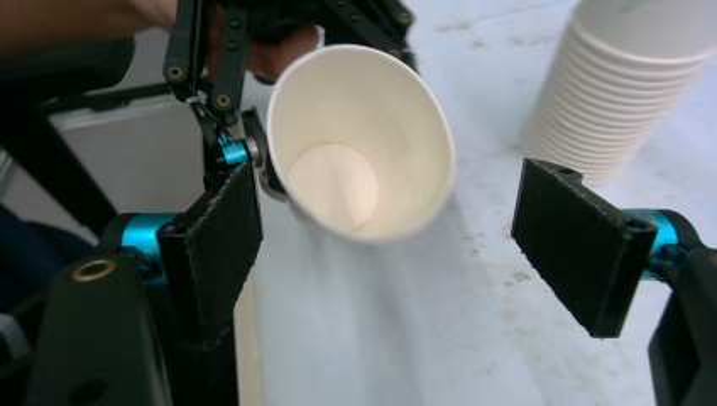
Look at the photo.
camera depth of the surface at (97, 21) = 24.8 centimetres
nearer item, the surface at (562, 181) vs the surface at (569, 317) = the surface at (562, 181)
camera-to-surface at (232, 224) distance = 9.1 centimetres
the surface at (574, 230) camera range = 8.5 centimetres
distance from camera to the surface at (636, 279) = 7.4 centimetres
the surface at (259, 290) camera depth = 23.2 centimetres
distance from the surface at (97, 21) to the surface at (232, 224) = 25.0 centimetres
